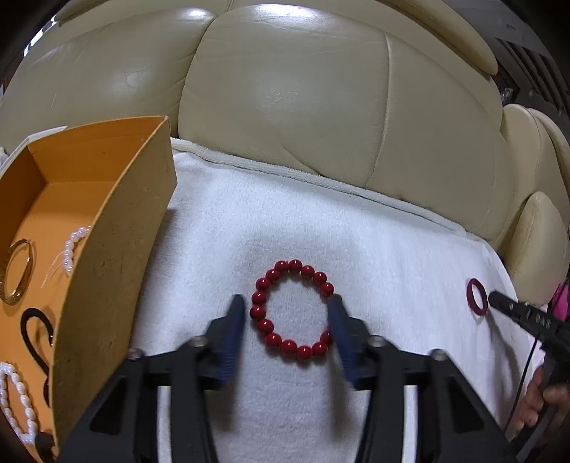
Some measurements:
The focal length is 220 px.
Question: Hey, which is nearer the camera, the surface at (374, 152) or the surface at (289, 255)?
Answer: The surface at (289, 255).

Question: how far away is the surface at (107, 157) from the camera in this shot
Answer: 12.2 cm.

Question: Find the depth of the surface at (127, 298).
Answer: 9.1 cm.

